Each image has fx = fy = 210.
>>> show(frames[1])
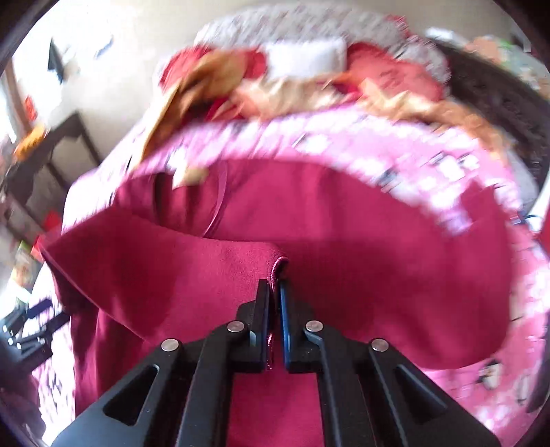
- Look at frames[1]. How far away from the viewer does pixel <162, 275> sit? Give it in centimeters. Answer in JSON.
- {"result_cm": 16.0}
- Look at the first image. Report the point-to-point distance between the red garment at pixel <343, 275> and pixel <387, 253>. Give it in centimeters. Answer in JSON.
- {"result_cm": 4.2}
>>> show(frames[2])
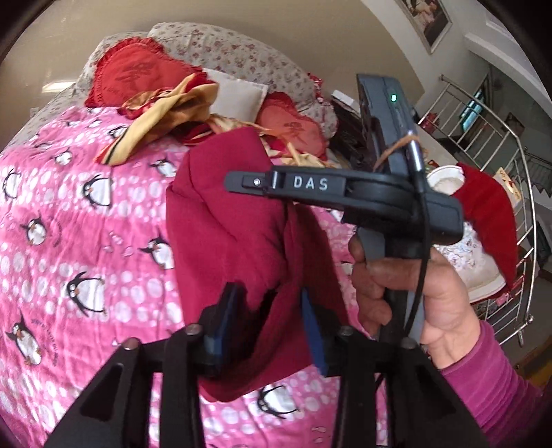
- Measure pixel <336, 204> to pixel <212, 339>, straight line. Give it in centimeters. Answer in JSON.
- {"result_cm": 7.8}
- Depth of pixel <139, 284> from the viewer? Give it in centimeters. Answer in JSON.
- {"result_cm": 21.4}
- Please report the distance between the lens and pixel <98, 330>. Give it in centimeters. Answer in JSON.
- {"result_cm": 15.2}
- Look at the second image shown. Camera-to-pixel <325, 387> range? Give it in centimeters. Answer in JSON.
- {"result_cm": 23.2}
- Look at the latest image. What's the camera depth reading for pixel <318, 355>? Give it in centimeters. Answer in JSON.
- {"result_cm": 7.4}
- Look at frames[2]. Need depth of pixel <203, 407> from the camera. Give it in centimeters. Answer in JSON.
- {"result_cm": 16.0}
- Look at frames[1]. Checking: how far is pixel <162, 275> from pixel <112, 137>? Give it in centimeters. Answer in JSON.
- {"result_cm": 169.7}
